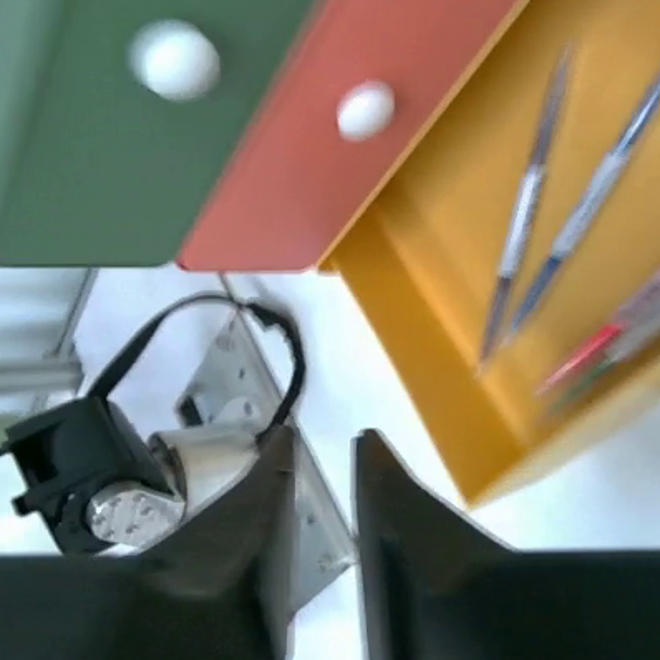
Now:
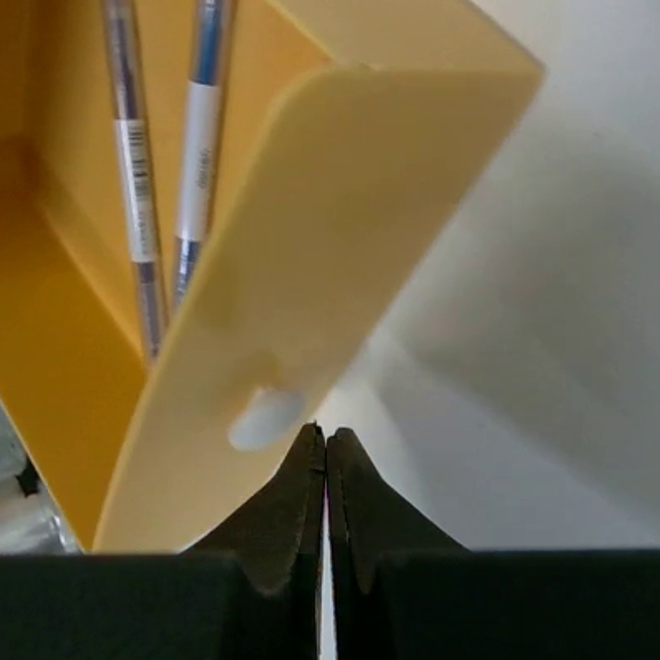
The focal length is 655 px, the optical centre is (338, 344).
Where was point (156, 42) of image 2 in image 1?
[572, 124]
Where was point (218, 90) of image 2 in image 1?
[637, 168]
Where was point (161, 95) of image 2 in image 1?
[563, 160]
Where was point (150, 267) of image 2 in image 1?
[507, 282]
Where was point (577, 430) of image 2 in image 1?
out of view
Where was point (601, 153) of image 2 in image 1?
out of view
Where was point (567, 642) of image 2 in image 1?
on the gripper
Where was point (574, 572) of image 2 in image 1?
on the gripper
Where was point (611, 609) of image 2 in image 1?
on the gripper
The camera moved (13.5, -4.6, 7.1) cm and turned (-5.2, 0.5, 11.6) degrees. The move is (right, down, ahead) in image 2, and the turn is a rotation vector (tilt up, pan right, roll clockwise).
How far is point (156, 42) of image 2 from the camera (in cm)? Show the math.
Same point in image 1: (572, 124)
Lens distortion: small
Without the rotation = (572, 124) rotated by (5.2, -0.5, -11.6) degrees = (518, 12)
Parallax in x = 518 - 156 = 362 px
Pixels from centre = 518 - 338 = 180 px
Depth = (focal length · move right - pixels from centre · move ahead) / parallax = (655 · 13.5 - 180 · 7.1) / 362 = (8842.5 - 1278) / 362 = 7564.5 / 362 = 20.9 cm
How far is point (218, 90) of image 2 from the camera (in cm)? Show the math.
Same point in image 1: (637, 168)
Lens distortion: small
Without the rotation = (637, 168) rotated by (5.2, -0.5, -11.6) degrees = (591, 45)
Parallax in x = 591 - 218 = 373 px
Pixels from centre = 591 - 338 = 253 px
Depth = (focal length · move right - pixels from centre · move ahead) / parallax = (655 · 13.5 - 253 · 7.1) / 373 = (8842.5 - 1796.3) / 373 = 7046.2 / 373 = 18.9 cm
